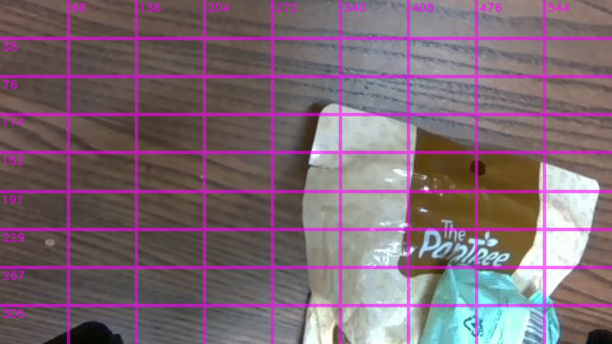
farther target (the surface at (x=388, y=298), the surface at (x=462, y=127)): the surface at (x=462, y=127)
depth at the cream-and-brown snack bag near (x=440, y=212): 19.8 cm
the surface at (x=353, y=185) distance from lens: 19.6 cm
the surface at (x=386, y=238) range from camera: 19.3 cm
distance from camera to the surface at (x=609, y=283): 24.4 cm
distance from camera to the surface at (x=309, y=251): 20.8 cm
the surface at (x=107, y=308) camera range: 23.4 cm
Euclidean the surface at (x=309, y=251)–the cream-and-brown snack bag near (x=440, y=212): 5.9 cm
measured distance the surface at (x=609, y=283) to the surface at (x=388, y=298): 14.2 cm
